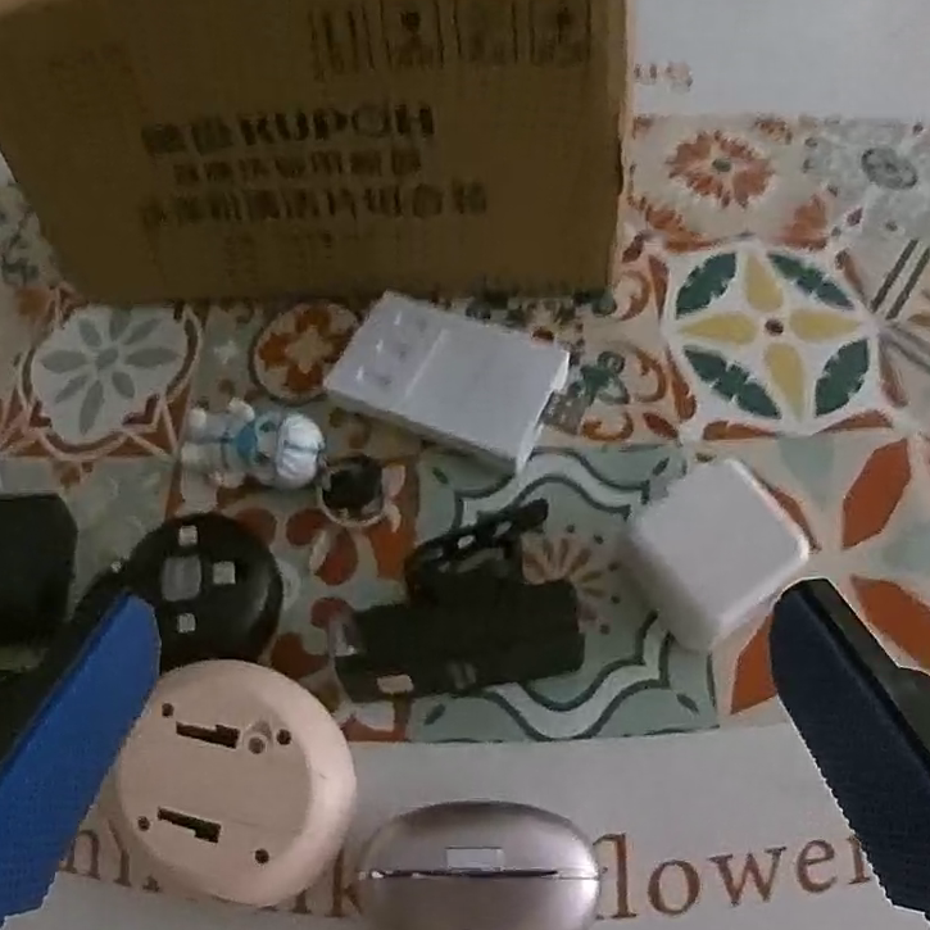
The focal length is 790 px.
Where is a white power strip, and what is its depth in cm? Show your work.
Pixel: (473, 385)
Edges: (353, 338), (544, 411)
Apparent size = sqrt((544 - 353)^2 + (411 - 338)^2) = 204 px
True size: about 7.5 cm
Depth = focal length * true size / apparent size = 790 * 7.5 / 204 = 29.0 cm
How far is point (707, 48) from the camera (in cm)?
42.1
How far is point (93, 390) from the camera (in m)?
0.308
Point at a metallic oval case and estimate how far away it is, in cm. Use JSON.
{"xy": [481, 889], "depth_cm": 16.3}
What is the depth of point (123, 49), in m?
0.222
